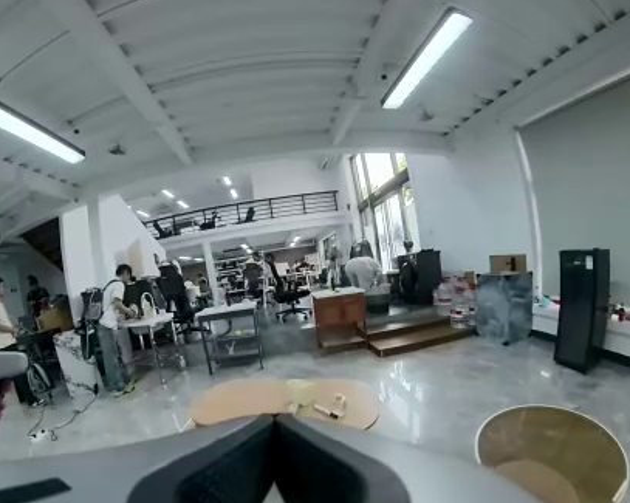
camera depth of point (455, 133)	342.9 centimeters
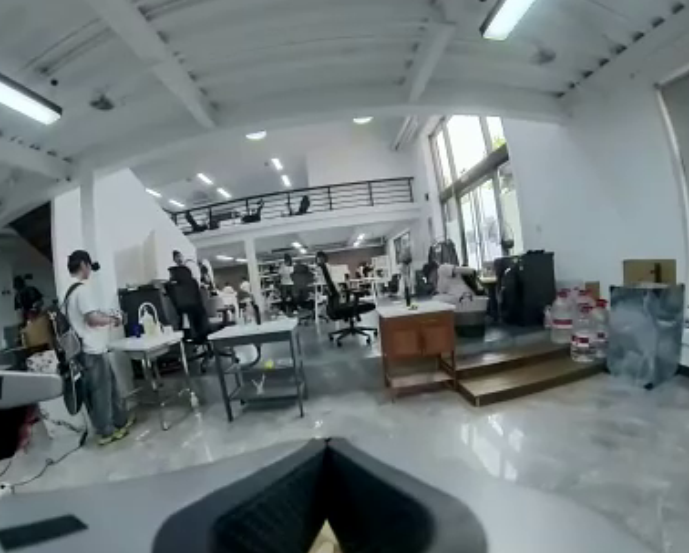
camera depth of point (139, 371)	255.1 centimeters
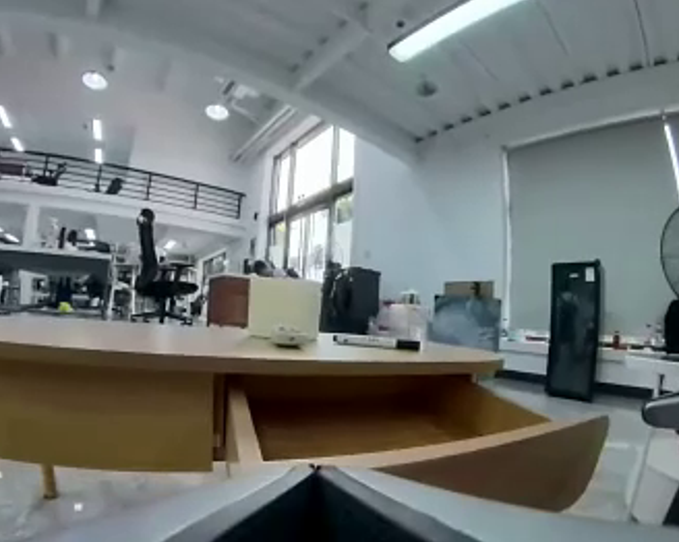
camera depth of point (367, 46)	263.1 centimeters
